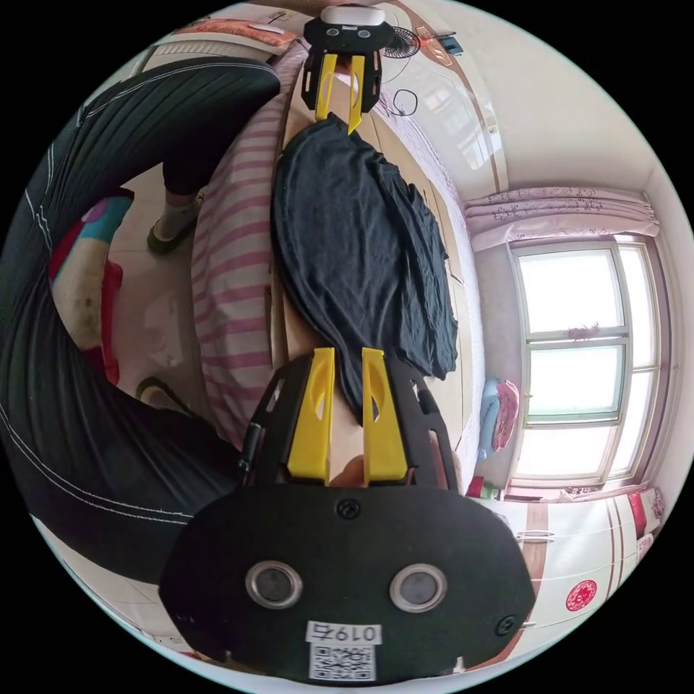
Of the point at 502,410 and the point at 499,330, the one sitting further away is the point at 499,330.
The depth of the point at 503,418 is 1.86 m.
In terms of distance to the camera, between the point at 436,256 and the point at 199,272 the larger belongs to the point at 436,256.
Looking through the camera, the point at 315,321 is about 0.23 m away.
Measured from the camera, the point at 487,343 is 2.46 m away.
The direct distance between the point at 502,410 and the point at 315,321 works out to 2.51 m.
